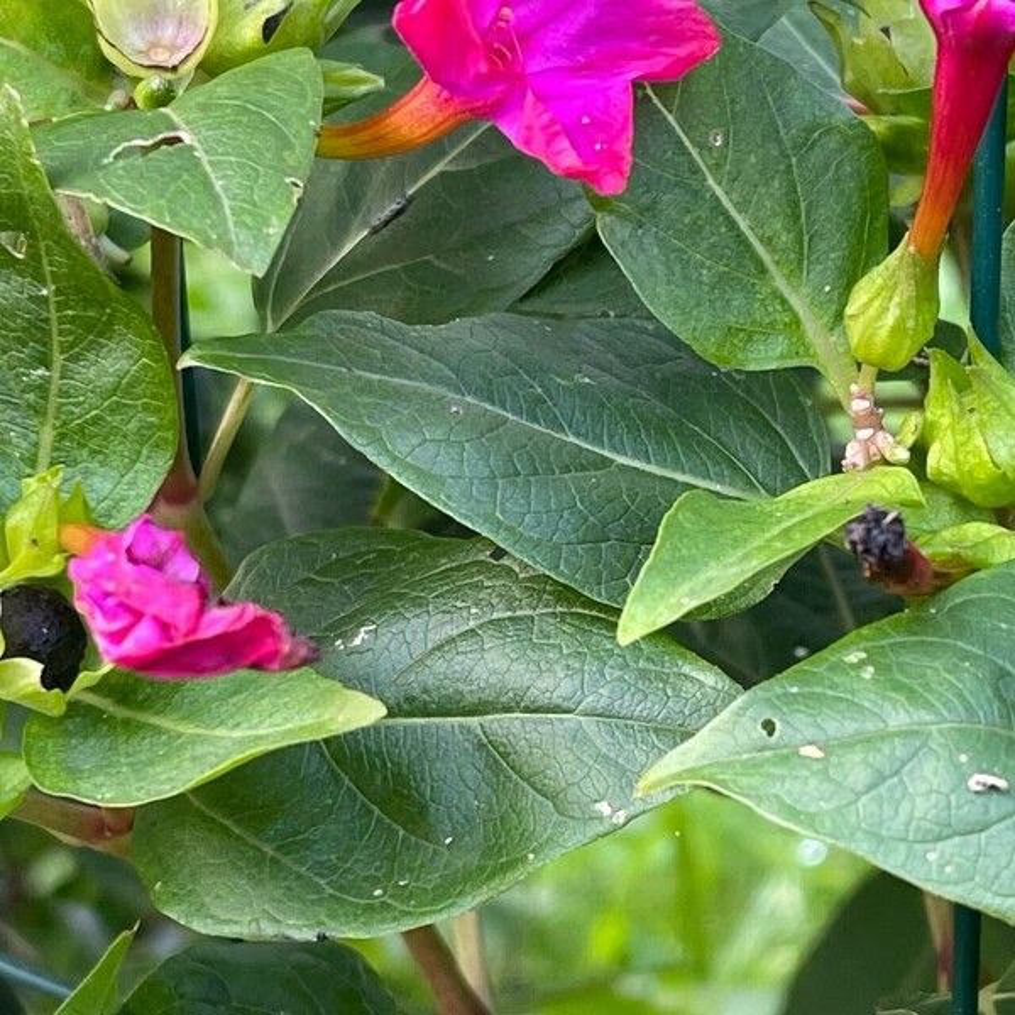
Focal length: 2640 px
> How far is the pink flower @ [170, 606] from me, looking through this camera (m)? A rough figure will do.
The depth is 0.26 metres.
